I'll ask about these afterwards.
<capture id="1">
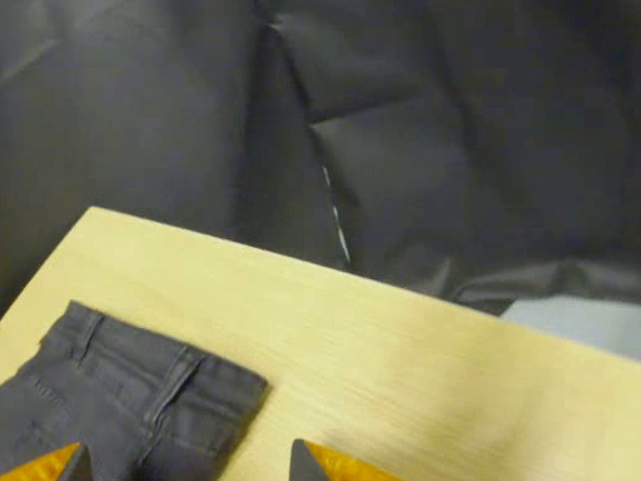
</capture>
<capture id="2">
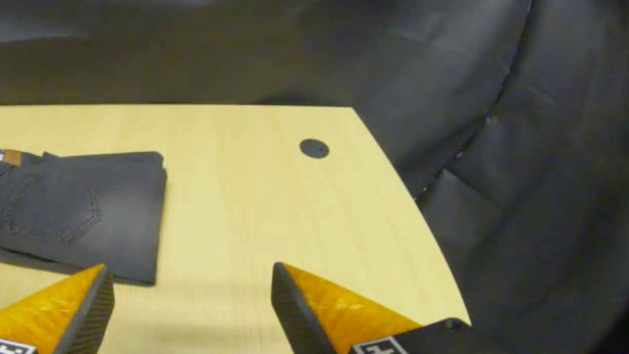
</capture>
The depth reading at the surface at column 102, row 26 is 41.0 cm.
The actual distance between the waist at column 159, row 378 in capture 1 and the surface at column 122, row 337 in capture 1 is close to 5.5 cm.
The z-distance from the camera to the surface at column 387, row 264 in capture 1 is 92.3 cm.
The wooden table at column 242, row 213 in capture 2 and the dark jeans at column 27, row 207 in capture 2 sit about 29.6 cm from each other.
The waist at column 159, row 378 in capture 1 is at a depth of 20.1 cm.
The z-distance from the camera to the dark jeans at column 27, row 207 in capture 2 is 29.2 cm.
